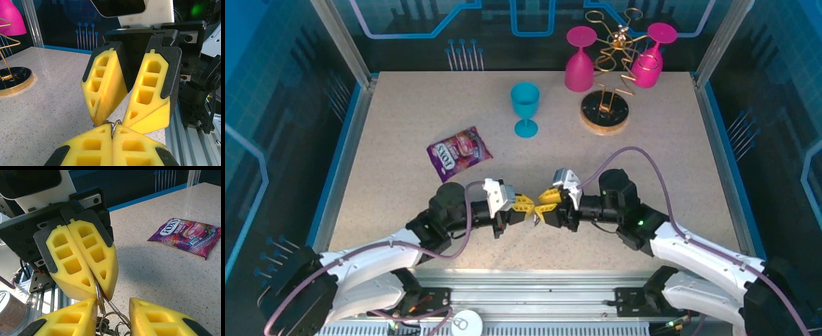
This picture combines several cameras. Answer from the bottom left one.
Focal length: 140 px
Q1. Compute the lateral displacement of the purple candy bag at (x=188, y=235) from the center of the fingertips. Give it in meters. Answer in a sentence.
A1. In the left-right direction, the purple candy bag at (x=188, y=235) is displaced from the claw by 0.207 meters right.

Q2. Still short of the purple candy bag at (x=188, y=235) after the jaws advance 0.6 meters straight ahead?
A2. no

